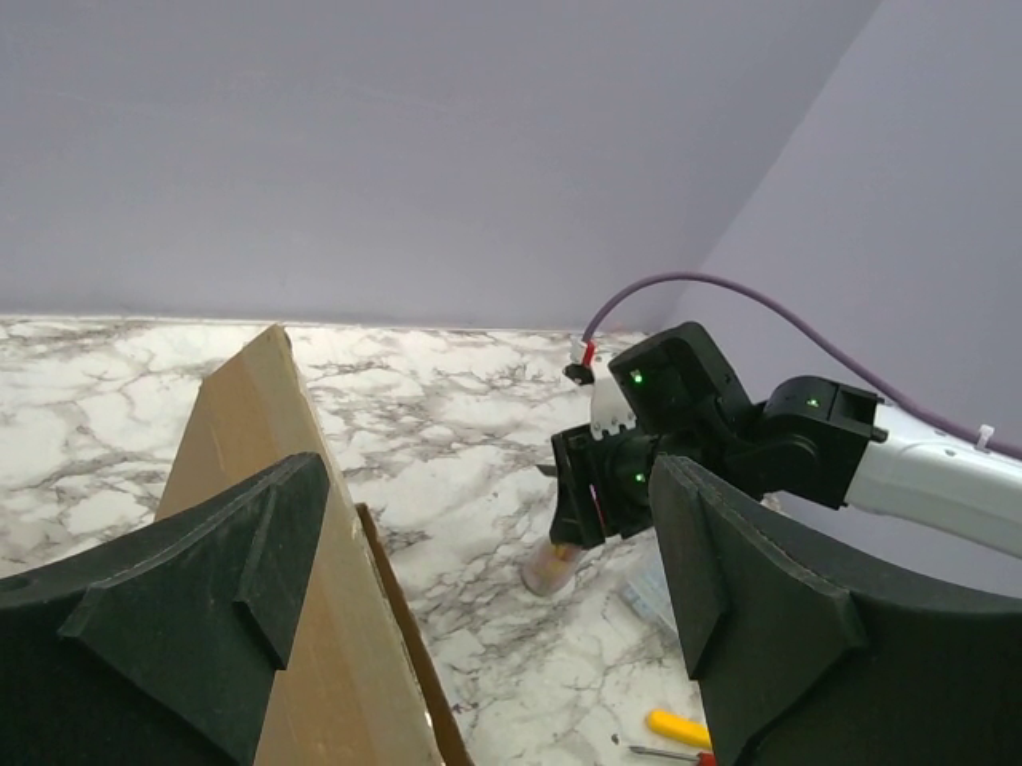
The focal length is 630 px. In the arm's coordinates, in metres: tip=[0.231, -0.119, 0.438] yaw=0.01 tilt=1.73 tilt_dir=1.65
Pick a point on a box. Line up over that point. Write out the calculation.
Box: at (356, 698)
Where the gripper would land: (346, 728)
Error right in the picture ≈ 0.001 m
Error up in the picture ≈ 0.010 m
Picture right, in the arm's axes = (cos(yaw), sin(yaw)) = (cos(0.01), sin(0.01)) = (1.000, 0.010)
Picture up, in the arm's axes = (-sin(yaw), cos(yaw)) = (-0.010, 1.000)
Move = error right · picture right + error up · picture up = 0.001 · (1.000, 0.010) + 0.010 · (-0.010, 1.000) = (0.001, 0.010) m
Goal = tip + move = (0.231, -0.119) + (0.001, 0.010) = (0.232, -0.109) m
Length of the move = √(0.001² + 0.010²) = 0.010 m
Lined up before moving (within 0.02 m)? 0.010 < 0.02, so yes
